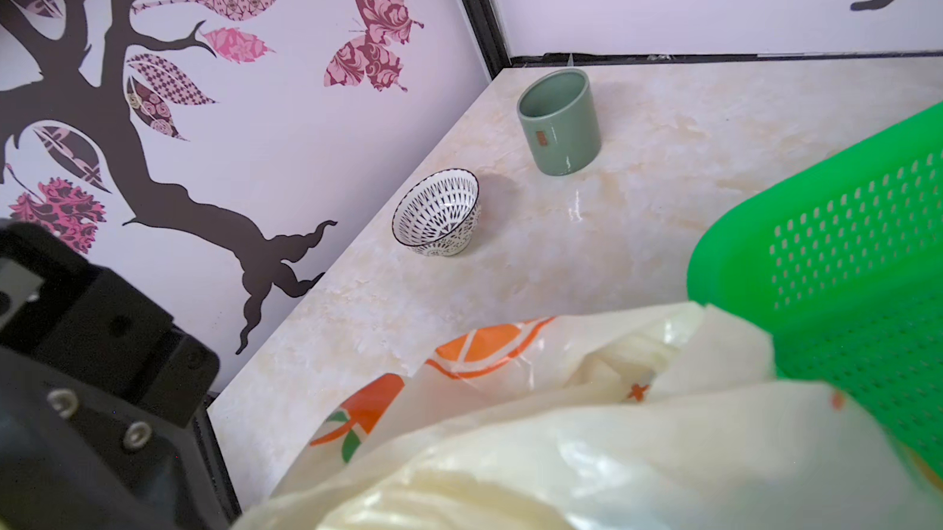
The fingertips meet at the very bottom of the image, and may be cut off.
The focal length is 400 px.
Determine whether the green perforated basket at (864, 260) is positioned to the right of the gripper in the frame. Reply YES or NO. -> YES.
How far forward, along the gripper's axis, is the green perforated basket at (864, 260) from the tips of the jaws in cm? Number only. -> 18.4
